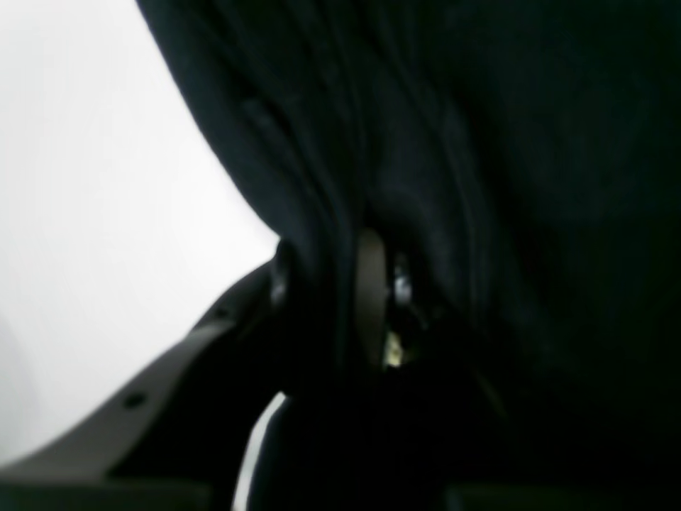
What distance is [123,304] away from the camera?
0.669 ft

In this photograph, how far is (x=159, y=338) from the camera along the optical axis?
20.2 centimetres

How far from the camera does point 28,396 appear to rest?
0.929ft

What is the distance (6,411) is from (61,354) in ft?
0.422

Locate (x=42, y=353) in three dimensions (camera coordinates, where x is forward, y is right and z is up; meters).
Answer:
(0.257, -0.203, -0.067)

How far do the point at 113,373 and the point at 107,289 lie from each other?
58mm

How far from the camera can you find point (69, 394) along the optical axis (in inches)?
10.11

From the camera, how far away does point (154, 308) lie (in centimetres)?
19.4

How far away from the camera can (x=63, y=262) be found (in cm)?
21.8

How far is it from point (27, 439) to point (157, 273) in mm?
249

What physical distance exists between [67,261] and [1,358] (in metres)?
0.144

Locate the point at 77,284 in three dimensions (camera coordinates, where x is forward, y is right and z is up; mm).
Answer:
(218, -151, -17)

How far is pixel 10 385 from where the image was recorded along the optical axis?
291 millimetres

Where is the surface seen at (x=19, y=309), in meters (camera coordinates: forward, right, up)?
(0.254, -0.217, -0.036)

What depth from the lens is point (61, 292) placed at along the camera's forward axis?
0.227 metres

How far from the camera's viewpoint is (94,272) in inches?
8.18
